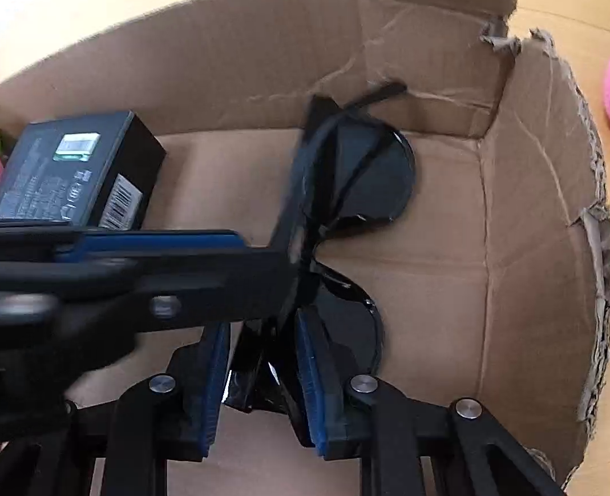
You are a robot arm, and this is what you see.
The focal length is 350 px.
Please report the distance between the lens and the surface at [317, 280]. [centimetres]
Estimated at 13.2 centimetres.
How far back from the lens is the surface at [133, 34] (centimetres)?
Approximately 12.6 centimetres.
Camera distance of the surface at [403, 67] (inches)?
Approximately 5.1 inches.
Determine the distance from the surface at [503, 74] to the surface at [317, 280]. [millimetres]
It comes to 113 millimetres.
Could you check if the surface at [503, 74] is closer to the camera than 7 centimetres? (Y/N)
N
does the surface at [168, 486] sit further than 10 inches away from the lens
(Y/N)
N
